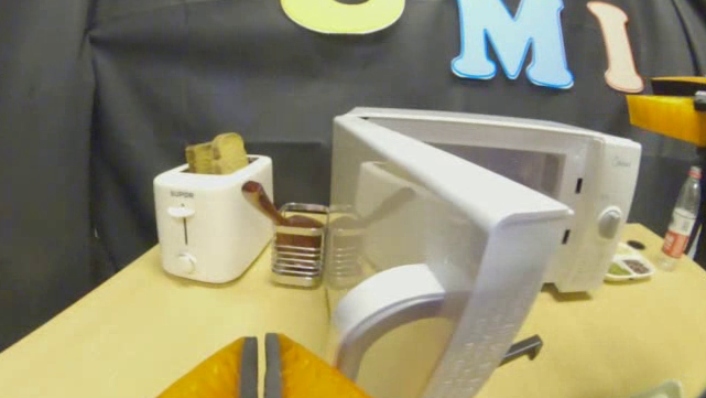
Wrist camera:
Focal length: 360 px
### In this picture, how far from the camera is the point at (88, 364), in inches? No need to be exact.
10 in.

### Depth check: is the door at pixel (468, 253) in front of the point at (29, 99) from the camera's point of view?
yes

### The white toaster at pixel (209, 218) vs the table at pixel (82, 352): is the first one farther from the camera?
yes

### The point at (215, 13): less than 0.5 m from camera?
no

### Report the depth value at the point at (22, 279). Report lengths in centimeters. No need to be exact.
Somewhere near 49 cm.

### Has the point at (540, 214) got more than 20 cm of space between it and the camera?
no

